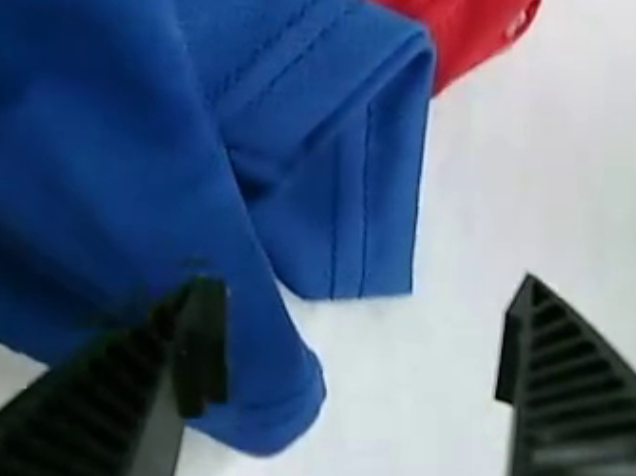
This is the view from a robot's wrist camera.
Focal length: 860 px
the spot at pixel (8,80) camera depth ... 0.135 meters
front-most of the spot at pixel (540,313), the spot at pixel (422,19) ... the spot at pixel (540,313)
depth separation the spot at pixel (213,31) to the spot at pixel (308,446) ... 0.037 meters
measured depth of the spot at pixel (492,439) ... 0.189 meters
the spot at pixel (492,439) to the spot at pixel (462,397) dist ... 0.010 meters
